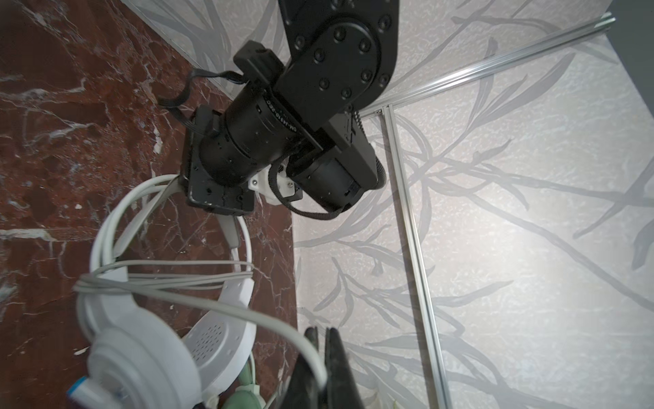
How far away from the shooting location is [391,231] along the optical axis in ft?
2.339

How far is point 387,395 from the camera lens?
0.622 m

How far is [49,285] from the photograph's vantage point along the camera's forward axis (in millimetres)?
264

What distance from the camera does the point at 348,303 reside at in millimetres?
716

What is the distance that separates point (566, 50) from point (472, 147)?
32.9cm

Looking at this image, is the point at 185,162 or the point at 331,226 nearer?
the point at 185,162

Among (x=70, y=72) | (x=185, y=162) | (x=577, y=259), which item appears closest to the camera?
(x=185, y=162)

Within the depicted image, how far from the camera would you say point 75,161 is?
0.305m

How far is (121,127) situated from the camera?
36.4cm

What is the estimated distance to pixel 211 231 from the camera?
1.599 feet

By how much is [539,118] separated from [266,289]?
85.1cm

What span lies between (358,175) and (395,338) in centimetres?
60.5

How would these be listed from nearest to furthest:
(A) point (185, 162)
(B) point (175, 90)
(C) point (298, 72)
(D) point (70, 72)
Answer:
(C) point (298, 72), (A) point (185, 162), (D) point (70, 72), (B) point (175, 90)

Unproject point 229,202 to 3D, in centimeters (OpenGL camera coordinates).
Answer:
(-8.9, 0.4, -23.2)

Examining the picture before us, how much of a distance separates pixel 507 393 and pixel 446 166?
1.771ft

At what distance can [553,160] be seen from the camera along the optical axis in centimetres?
58.8

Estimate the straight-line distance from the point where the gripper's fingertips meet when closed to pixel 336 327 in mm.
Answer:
692

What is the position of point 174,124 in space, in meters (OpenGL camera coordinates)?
(-0.283, 0.150, -0.454)

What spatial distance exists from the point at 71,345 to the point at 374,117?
2.816 feet

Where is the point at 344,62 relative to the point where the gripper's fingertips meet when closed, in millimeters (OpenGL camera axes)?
(15, 122, -28)

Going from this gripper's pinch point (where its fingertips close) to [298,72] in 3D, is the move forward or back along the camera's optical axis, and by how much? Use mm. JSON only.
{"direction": "forward", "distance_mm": 35}

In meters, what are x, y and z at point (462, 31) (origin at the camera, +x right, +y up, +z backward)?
(0.372, 0.424, -0.595)

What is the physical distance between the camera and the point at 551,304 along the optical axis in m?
0.531

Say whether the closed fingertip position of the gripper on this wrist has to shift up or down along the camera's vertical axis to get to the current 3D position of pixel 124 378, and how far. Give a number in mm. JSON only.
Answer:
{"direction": "down", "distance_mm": 61}

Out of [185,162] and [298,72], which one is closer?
[298,72]

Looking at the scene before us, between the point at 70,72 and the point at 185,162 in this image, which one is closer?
the point at 185,162

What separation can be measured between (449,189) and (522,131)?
23.2cm
